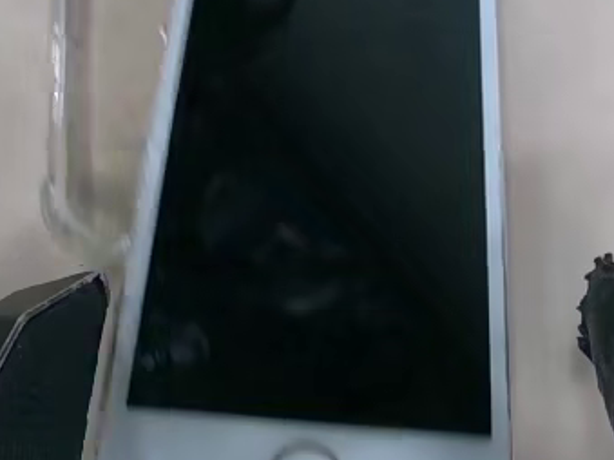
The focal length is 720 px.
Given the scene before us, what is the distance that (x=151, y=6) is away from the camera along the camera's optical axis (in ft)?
0.44

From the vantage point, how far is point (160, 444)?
3.62 inches

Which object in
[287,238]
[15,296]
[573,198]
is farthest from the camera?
[573,198]

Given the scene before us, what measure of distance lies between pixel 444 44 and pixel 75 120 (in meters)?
0.07

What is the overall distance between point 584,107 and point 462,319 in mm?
55

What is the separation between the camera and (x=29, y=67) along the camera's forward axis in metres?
0.13

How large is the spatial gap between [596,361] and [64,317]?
0.07 metres

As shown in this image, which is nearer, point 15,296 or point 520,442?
point 15,296

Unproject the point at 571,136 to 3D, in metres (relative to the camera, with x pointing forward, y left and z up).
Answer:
(0.132, -0.048, 0.017)

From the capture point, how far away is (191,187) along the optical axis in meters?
0.11

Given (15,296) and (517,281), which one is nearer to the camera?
(15,296)

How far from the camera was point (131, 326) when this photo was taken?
97 mm

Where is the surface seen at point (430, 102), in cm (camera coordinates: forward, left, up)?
(11.8, -2.0, 2.1)

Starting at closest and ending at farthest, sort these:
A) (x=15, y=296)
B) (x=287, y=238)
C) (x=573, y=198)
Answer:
(x=15, y=296) < (x=287, y=238) < (x=573, y=198)

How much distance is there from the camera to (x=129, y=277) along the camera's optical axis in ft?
0.33

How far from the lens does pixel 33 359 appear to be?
7.3cm

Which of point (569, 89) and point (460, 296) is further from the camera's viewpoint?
point (569, 89)

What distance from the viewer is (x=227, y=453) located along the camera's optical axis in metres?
0.09

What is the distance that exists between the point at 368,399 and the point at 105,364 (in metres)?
0.04

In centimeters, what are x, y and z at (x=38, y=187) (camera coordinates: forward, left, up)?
(11.8, 4.5, 0.7)

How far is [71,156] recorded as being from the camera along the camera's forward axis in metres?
0.12

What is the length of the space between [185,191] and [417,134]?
0.124 ft

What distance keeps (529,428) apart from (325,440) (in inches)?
1.41
